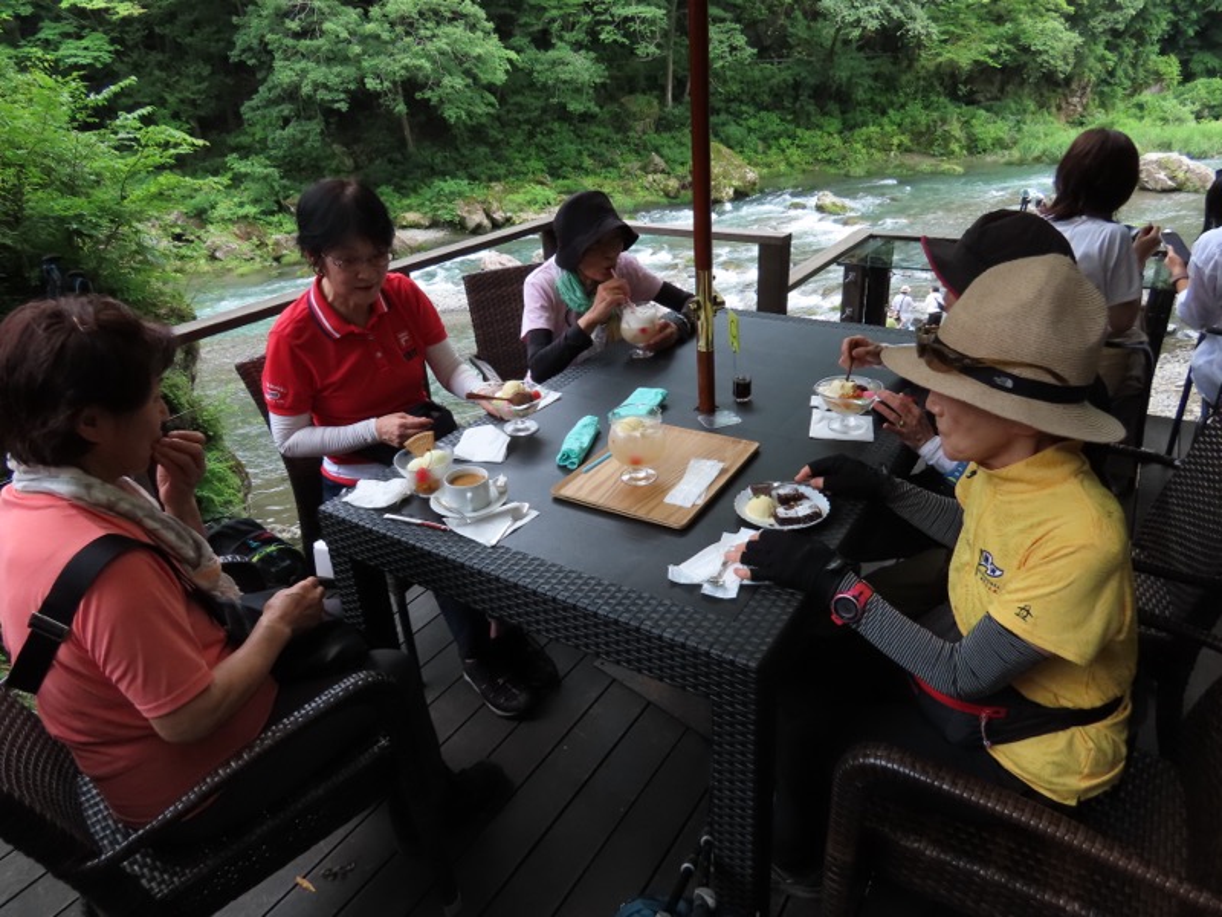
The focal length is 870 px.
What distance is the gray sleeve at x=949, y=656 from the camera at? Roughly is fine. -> 1158 mm.
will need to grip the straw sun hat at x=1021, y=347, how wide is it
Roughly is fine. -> 275 mm.
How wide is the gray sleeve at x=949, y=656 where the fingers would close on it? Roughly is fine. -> 105 mm.
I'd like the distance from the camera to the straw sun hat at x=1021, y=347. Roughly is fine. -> 1111 mm.
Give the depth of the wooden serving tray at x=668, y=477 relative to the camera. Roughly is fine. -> 1516 mm.
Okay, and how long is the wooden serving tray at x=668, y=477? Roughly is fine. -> 358 mm.
